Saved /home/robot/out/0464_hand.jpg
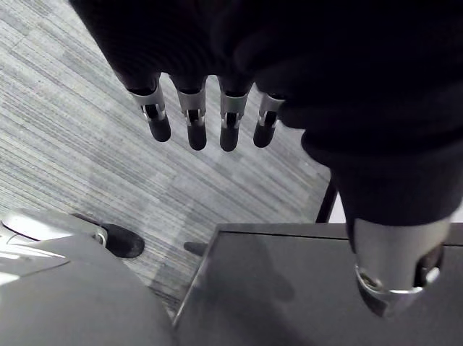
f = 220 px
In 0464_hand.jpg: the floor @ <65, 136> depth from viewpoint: 51.5 cm
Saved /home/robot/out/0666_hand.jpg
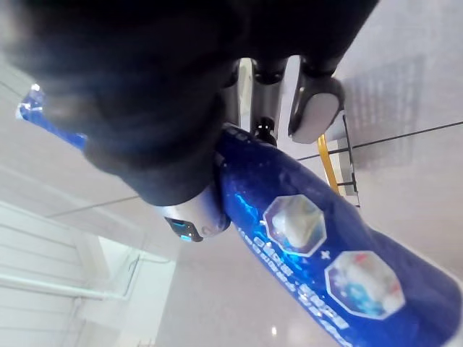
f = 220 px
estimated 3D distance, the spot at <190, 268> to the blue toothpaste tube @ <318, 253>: 108.9 cm
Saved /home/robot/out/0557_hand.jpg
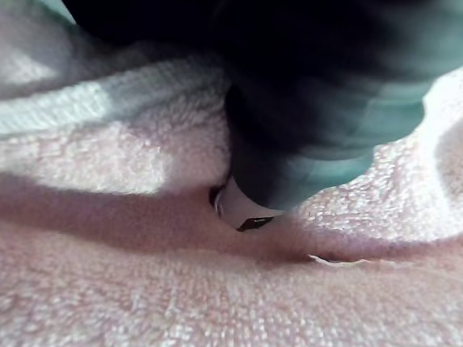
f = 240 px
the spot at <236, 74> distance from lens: 7.2 cm
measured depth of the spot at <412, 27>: 3.9 cm
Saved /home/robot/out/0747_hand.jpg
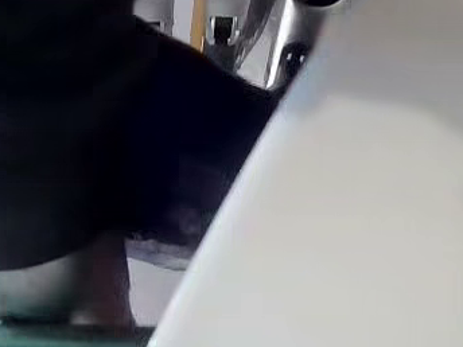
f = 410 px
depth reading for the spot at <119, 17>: 6.1 cm
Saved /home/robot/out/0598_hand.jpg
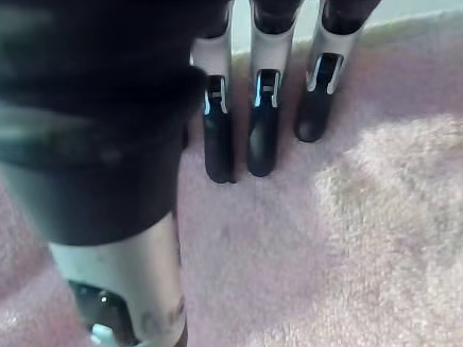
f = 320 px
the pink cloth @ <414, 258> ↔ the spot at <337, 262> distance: 3.4 cm
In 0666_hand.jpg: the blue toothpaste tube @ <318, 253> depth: 7.5 cm
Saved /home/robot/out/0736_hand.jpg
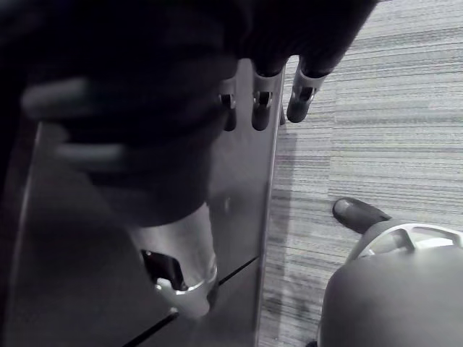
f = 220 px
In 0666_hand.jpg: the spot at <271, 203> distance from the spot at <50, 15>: 7.8 cm
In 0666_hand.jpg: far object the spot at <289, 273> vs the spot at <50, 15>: the spot at <289, 273>
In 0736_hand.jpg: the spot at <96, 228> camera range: 9.0 cm
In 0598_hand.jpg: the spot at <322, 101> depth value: 13.8 cm
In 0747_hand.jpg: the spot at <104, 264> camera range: 8.7 cm
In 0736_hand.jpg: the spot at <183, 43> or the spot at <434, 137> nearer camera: the spot at <183, 43>
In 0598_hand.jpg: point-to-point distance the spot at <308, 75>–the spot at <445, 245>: 9.8 cm
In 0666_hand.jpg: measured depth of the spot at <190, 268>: 106.5 cm
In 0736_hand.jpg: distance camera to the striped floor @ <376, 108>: 53.3 cm
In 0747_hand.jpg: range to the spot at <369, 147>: 6.9 cm
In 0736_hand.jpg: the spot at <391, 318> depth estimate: 14.6 cm
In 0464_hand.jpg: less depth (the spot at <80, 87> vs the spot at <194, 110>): the spot at <194, 110>
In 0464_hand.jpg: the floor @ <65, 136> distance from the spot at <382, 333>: 65.4 cm
